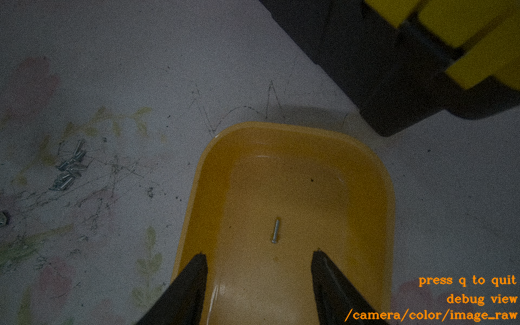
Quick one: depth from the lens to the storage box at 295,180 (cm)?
21.3
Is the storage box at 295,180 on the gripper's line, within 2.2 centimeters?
no
